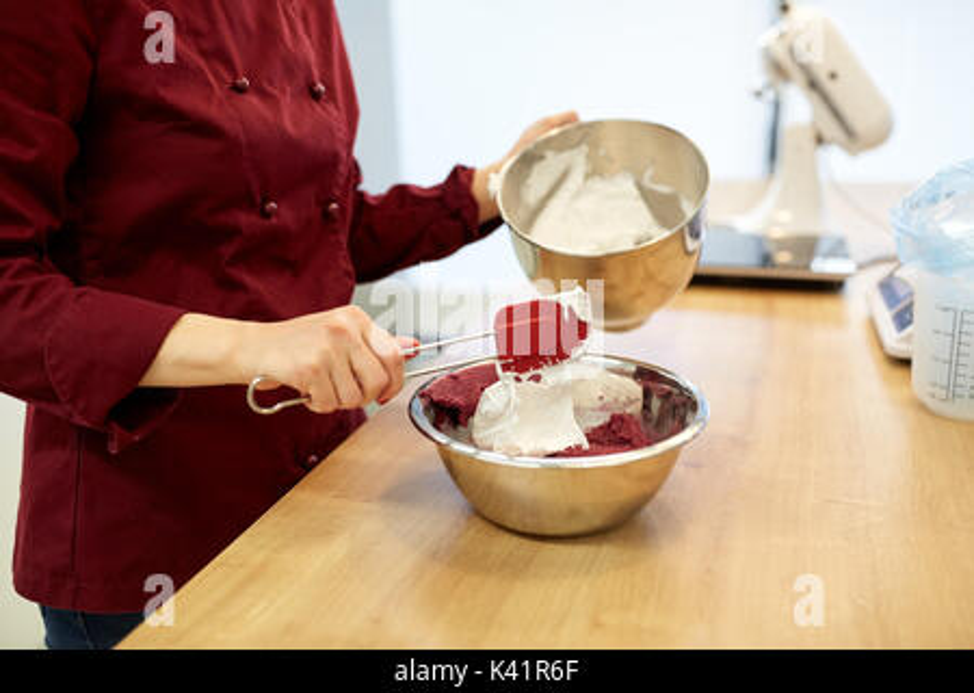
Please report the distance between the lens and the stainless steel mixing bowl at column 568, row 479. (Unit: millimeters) ~1058 mm.
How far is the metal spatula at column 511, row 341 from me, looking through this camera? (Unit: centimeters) ~112.5 cm.
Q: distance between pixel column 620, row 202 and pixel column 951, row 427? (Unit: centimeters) ~39.4 cm.
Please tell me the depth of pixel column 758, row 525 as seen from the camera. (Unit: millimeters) ~1150 mm.
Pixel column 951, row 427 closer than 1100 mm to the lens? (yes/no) No.
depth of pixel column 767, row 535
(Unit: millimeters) ~1132 mm.
